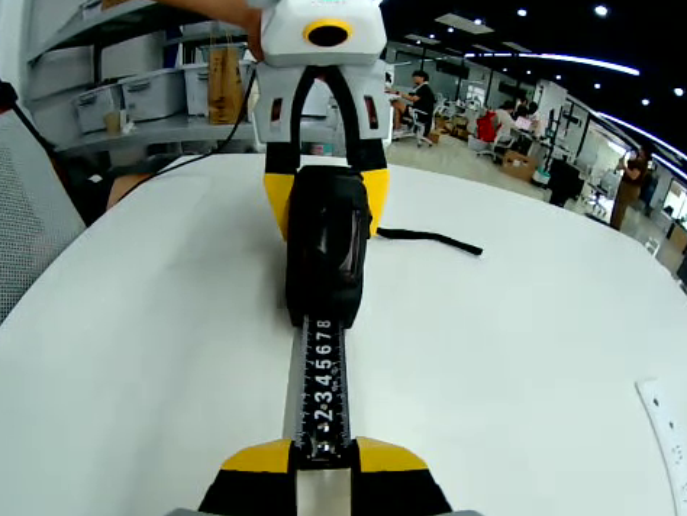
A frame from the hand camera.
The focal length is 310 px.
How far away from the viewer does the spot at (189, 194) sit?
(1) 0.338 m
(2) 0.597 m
1
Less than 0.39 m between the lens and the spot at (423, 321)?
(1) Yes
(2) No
1
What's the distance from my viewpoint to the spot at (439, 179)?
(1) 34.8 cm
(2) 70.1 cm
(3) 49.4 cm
3
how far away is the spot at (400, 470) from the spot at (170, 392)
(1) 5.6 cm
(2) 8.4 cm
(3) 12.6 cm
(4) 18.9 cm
3
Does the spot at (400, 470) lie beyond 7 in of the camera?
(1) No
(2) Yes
1
